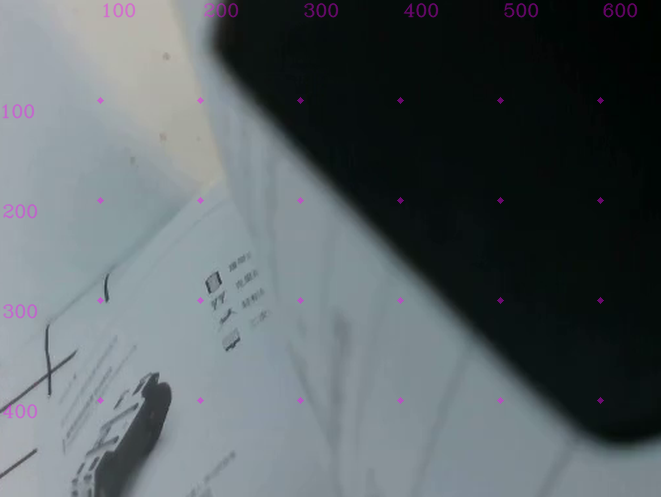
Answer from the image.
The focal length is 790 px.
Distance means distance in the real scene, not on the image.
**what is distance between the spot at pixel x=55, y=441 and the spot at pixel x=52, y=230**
Approx. 10.8 cm.

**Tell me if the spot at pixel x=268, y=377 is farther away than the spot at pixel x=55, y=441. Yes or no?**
No.

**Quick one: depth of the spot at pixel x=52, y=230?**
Approx. 41.5 cm.

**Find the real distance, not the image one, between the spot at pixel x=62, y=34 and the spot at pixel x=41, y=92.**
Approx. 3.0 cm.

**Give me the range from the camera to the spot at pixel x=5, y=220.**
Approx. 40.3 cm.

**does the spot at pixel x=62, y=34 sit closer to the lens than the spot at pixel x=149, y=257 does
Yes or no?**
Yes.

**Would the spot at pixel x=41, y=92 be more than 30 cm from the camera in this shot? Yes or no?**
Yes.

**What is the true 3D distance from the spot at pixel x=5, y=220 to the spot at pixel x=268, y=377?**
Approx. 18.9 cm.

